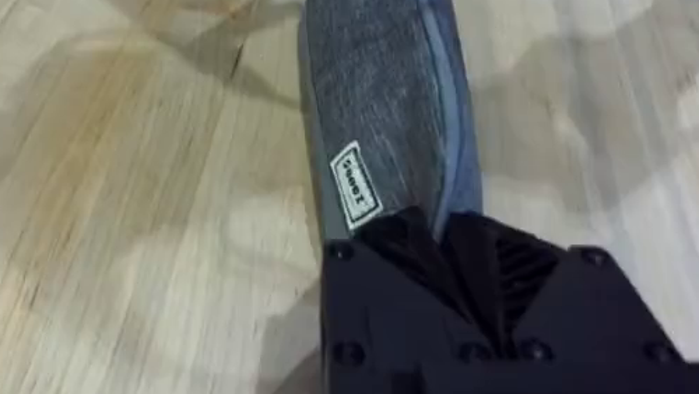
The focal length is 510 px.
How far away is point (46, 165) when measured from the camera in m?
0.25

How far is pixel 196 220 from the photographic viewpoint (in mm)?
253

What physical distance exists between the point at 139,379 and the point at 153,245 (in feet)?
0.20

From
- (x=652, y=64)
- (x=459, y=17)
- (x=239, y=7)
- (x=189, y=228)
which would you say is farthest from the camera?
(x=652, y=64)

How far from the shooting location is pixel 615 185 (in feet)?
1.10

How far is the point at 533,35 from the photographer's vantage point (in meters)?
0.39

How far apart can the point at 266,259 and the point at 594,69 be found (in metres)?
0.29

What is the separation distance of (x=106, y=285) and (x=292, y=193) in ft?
0.34

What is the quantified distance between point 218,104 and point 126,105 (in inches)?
2.01

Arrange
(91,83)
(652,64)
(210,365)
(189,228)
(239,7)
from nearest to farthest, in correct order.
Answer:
(210,365) → (189,228) → (91,83) → (239,7) → (652,64)

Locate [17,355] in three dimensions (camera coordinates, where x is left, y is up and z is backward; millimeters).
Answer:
(138, -66, -204)

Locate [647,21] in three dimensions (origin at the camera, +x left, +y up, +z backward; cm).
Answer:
(-24.8, 14.6, -43.9)

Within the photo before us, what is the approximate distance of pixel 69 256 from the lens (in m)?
0.23

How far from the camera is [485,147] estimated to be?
1.068ft

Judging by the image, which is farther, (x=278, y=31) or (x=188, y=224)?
(x=278, y=31)

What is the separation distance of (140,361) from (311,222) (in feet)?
0.34

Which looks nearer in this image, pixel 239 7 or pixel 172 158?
pixel 172 158

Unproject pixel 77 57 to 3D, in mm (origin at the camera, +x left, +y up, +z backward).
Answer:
(158, 81, -283)

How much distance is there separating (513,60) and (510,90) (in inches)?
1.19

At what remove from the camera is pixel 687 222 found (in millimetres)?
335

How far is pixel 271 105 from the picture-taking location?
300 mm

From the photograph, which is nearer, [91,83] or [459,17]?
[91,83]

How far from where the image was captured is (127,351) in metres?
0.22
